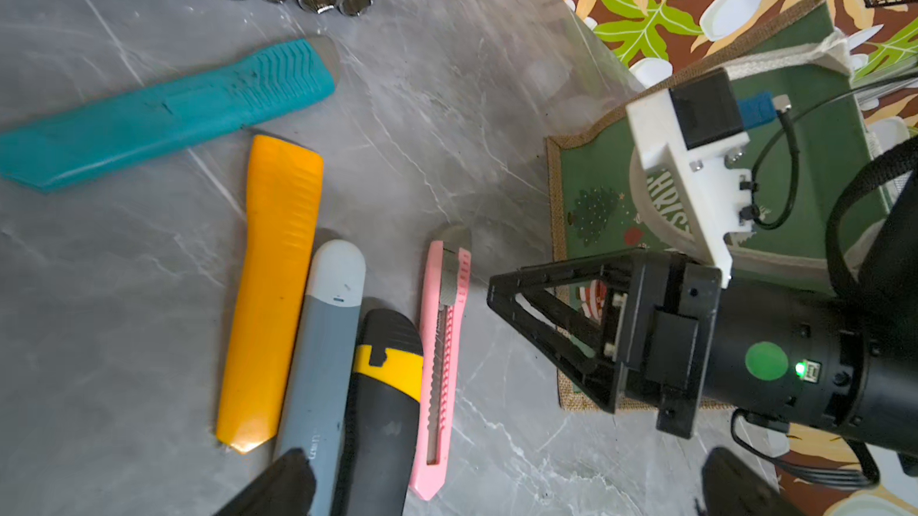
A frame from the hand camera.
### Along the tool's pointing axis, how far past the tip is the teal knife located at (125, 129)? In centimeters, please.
10.7

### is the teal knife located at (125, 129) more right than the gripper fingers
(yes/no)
no

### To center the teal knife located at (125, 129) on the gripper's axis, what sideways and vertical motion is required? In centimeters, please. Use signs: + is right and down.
-15.9, -5.5

